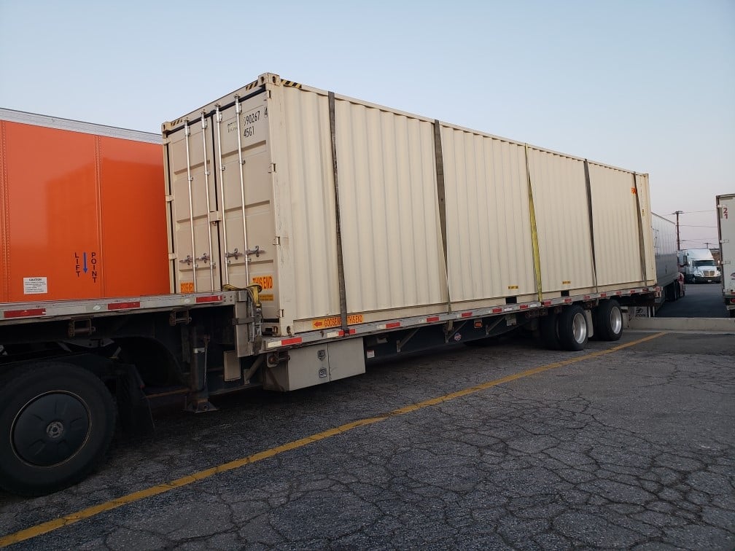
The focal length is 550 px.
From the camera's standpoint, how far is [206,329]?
531 centimetres

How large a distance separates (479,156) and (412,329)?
9.88ft

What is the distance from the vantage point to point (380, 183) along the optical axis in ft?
22.1

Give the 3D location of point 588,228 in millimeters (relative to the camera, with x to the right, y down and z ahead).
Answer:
(4393, -937, 10945)

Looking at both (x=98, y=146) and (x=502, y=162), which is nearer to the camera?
(x=98, y=146)

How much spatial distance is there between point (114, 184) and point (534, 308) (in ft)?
21.8

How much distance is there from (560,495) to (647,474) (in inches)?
32.3

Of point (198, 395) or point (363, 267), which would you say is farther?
point (363, 267)

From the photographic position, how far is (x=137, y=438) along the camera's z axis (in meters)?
5.38

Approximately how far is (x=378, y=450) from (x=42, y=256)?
418cm

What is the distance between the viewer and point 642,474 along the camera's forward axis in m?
3.99

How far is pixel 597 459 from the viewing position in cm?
432

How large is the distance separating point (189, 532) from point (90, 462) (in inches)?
52.0

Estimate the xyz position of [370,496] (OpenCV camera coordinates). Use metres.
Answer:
(0.02, 1.52, 3.77)

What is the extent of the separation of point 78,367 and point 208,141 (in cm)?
318

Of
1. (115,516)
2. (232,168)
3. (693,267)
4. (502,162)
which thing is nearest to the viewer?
(115,516)

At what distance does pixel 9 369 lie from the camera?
3906 millimetres

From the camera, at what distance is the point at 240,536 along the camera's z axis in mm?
3260

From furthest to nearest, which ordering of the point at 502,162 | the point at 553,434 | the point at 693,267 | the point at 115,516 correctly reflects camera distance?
the point at 693,267 > the point at 502,162 > the point at 553,434 > the point at 115,516

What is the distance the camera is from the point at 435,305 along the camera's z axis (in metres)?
7.43

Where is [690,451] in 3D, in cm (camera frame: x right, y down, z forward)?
(262, 143, 446)

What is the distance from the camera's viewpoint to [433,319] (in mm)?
7254

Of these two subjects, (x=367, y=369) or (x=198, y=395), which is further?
(x=367, y=369)
